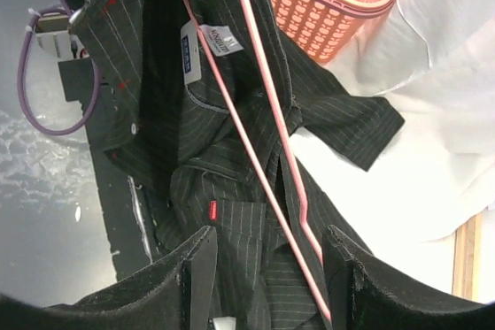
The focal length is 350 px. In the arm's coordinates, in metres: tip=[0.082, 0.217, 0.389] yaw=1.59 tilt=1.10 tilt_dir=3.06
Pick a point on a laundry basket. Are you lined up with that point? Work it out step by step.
Laundry basket: at (321, 11)
Going straight down, the gripper lands at: (219, 255)
Gap right in the picture ≈ 0.122 m
Gap up in the picture ≈ 0.327 m
Picture right, in the arm's axes = (cos(yaw), sin(yaw)) = (cos(1.59), sin(1.59)) = (-0.019, 1.000)
Picture up, in the arm's axes = (-sin(yaw), cos(yaw)) = (-1.000, -0.019)
Move = gap right · picture right + gap up · picture up = 0.122 · (-0.019, 1.000) + 0.327 · (-1.000, -0.019) = (-0.329, 0.116) m
New position = tip + move = (0.082, 0.217) + (-0.329, 0.116) = (-0.247, 0.333) m
Distance to move = √((-0.329)² + 0.116²) = 0.349 m
Lined up (within 0.02 m)? 0.349 ≥ 0.02, so no
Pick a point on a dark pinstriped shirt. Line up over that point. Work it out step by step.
Dark pinstriped shirt: at (197, 169)
Going straight down, the gripper lands at: (219, 255)
Gap right in the picture ≈ -0.036 m
Gap up in the picture ≈ 0.106 m
Picture right, in the arm's axes = (cos(yaw), sin(yaw)) = (cos(1.59), sin(1.59)) = (-0.019, 1.000)
Picture up, in the arm's axes = (-sin(yaw), cos(yaw)) = (-1.000, -0.019)
Move = gap right · picture right + gap up · picture up = -0.036 · (-0.019, 1.000) + 0.106 · (-1.000, -0.019) = (-0.105, -0.038) m
New position = tip + move = (0.082, 0.217) + (-0.105, -0.038) = (-0.023, 0.179) m
Distance to move = √((-0.105)² + (-0.038)²) = 0.112 m
Lined up already (within 0.02 m)? 0.112 ≥ 0.02, so no
